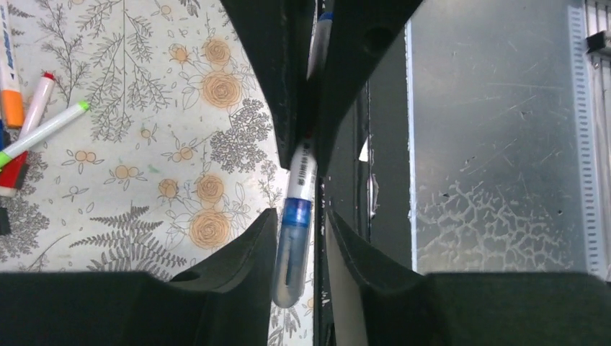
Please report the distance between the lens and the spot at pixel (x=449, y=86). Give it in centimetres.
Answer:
approx. 43.3 centimeters
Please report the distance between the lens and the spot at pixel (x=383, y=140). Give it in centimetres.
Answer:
approx. 38.8 centimeters
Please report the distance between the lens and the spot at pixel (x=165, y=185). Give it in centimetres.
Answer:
approx. 30.4 centimeters
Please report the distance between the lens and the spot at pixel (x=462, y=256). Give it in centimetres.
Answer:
approx. 41.4 centimeters
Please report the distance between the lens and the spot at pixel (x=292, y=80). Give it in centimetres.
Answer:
approx. 10.0 centimeters
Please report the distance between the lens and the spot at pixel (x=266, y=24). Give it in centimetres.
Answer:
approx. 8.1 centimeters
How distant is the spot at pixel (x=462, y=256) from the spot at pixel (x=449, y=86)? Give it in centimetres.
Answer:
approx. 23.5 centimeters
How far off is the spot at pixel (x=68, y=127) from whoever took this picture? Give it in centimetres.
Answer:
approx. 28.2 centimeters
